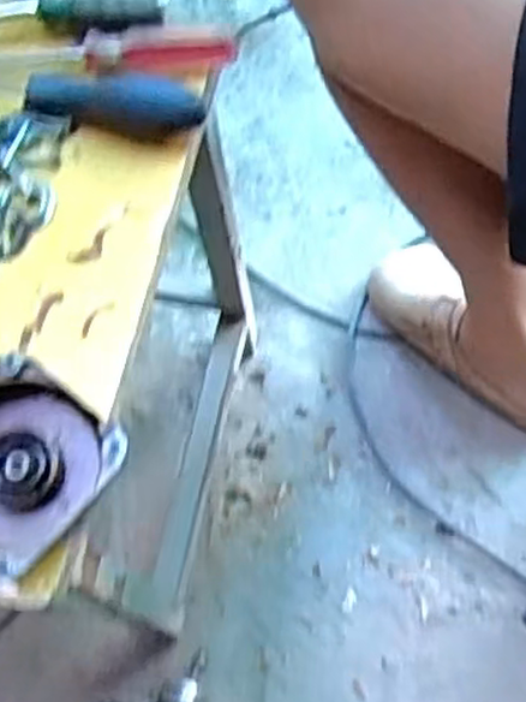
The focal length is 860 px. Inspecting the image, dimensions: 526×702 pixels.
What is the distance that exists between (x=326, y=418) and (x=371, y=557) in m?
0.142

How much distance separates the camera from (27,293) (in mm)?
454

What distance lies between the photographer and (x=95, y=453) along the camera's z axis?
0.409 m

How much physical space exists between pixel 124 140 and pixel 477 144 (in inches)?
9.14

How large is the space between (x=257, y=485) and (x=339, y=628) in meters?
0.152

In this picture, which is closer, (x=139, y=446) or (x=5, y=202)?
(x=5, y=202)

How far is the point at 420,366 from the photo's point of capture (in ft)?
2.847

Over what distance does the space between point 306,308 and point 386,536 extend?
0.823 feet

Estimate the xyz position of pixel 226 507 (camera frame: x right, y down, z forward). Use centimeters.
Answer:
(-3.3, 14.9, 82.9)

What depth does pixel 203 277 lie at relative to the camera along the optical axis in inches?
31.37

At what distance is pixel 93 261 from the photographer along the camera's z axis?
45.9 cm

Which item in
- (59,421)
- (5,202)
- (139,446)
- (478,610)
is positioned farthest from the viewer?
(139,446)

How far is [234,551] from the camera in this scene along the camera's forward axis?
2.657 feet

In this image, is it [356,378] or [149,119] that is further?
[356,378]

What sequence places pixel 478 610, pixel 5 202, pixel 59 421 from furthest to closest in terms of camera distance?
pixel 478 610 → pixel 5 202 → pixel 59 421

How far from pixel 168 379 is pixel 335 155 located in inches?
12.48

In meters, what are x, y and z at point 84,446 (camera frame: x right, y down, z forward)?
(-0.082, 0.044, 0.410)

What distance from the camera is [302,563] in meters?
0.803

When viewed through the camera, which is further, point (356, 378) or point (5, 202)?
point (356, 378)

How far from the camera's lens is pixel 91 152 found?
484 mm

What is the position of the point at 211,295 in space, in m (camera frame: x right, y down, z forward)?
(-0.046, -0.052, 0.801)

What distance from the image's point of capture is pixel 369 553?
2.628 ft

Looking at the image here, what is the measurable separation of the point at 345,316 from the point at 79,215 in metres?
0.463
